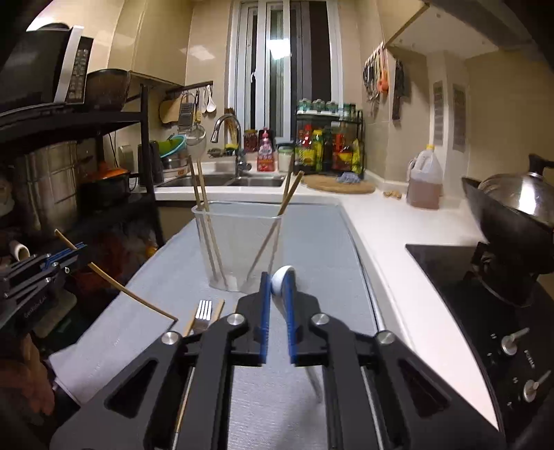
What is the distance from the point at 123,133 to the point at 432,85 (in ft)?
5.344

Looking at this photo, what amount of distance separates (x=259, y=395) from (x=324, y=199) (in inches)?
27.32

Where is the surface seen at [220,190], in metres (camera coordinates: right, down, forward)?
(-0.229, -0.146, 0.843)

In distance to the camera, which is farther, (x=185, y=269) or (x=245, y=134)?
(x=245, y=134)

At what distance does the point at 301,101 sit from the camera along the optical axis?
1.036 metres

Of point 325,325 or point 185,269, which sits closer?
point 325,325

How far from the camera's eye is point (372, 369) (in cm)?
5.7

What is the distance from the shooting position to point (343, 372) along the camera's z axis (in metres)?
0.050

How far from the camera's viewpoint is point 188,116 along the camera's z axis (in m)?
1.233

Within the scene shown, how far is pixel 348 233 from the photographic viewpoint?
1.874 ft

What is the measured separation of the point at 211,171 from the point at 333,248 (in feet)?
3.628

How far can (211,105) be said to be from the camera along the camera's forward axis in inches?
46.66

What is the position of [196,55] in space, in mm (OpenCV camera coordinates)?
(-566, -1211, 1053)

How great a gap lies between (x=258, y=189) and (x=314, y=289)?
580 mm

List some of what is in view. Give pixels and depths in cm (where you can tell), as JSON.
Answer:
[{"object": "white plastic utensil", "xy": [277, 282], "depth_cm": 11.6}, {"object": "tabletop", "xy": [329, 242], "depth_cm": 52.7}, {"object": "clear cup", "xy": [239, 242]}, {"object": "fork", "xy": [203, 313], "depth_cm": 31.1}]

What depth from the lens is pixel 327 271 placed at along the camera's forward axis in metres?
0.420

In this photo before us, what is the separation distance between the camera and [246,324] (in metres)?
0.077

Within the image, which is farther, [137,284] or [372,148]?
[372,148]
